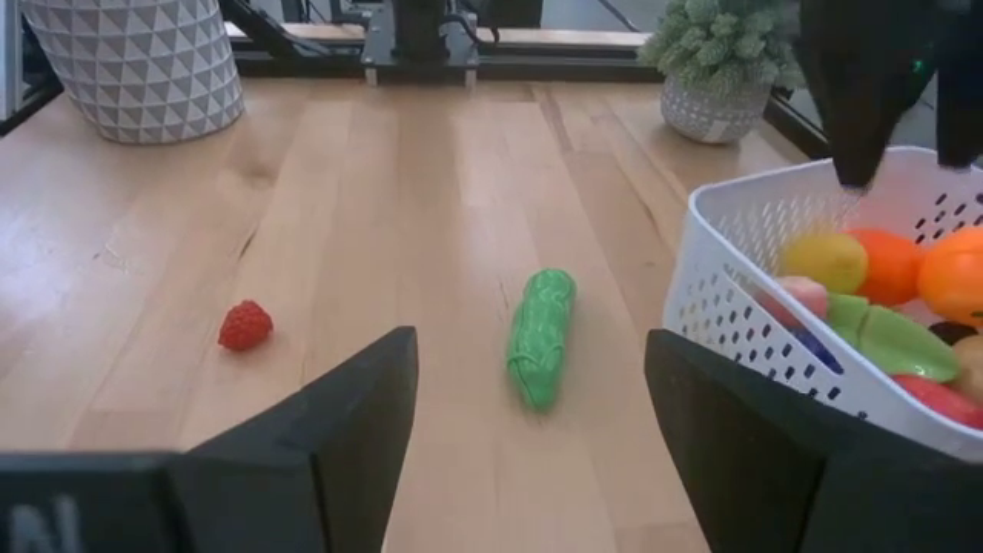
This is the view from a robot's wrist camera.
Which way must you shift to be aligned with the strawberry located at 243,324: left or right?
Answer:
My answer: left.
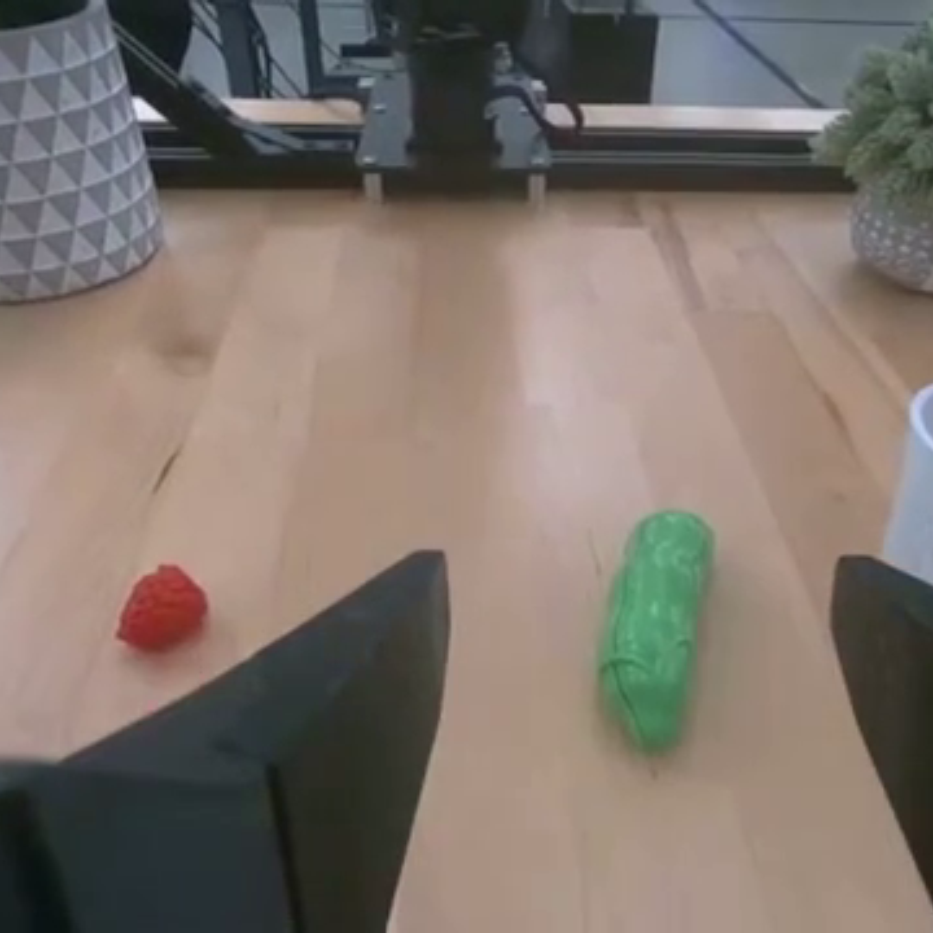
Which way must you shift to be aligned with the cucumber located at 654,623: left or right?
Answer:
My answer: right.
